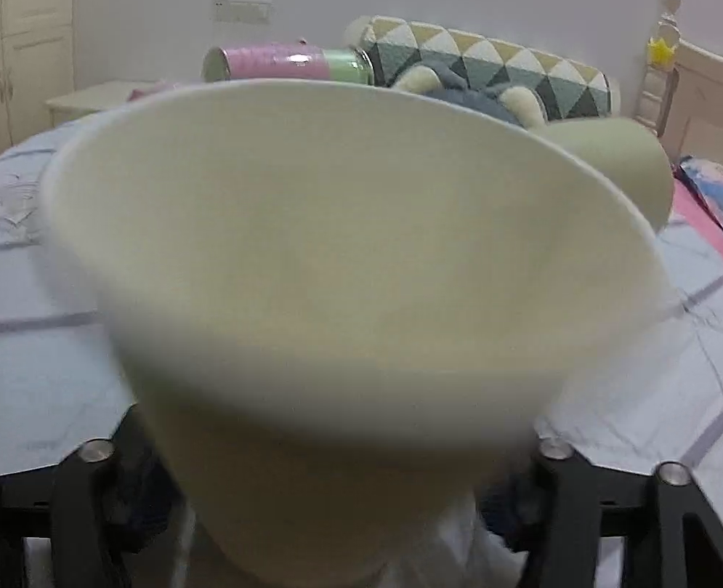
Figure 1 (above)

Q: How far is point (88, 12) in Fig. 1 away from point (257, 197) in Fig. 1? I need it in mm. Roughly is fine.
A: 2047 mm
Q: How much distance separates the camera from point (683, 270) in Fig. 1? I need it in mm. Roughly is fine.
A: 232 mm
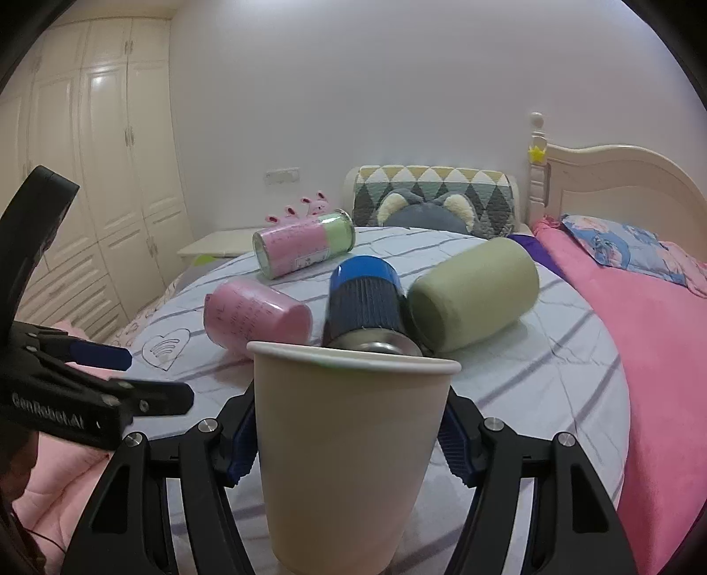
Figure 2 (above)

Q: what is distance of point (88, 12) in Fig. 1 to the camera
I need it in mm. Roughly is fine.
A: 1351 mm
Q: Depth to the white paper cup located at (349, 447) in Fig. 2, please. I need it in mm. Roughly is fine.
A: 69 mm
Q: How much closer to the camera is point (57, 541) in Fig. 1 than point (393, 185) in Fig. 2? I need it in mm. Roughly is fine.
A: 965 mm
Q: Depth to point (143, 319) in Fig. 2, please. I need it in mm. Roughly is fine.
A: 1111 mm
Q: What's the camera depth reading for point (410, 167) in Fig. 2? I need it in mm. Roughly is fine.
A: 1041 mm
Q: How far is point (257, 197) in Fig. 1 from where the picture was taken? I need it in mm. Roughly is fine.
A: 83 mm
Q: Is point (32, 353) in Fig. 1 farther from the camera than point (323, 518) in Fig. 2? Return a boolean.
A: true
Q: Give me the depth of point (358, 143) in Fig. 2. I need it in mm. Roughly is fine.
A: 1124 mm
